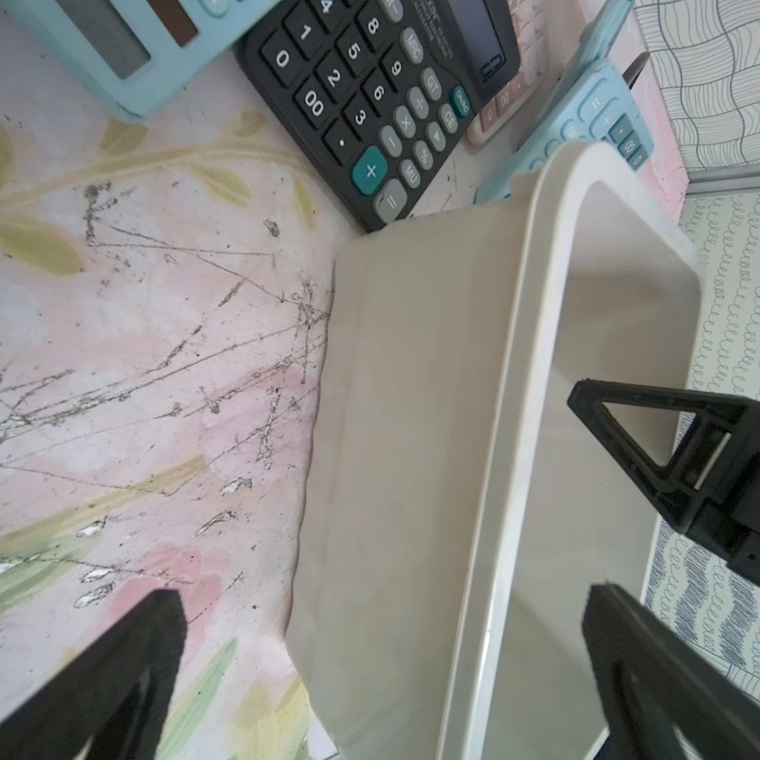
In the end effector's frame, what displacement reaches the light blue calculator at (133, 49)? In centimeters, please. left 8.6 cm, up 11.4 cm, forward 11.4 cm
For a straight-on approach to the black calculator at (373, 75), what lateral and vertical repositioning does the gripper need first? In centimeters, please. left 0.6 cm, up 11.6 cm
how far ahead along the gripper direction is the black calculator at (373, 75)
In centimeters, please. approximately 20.3 cm
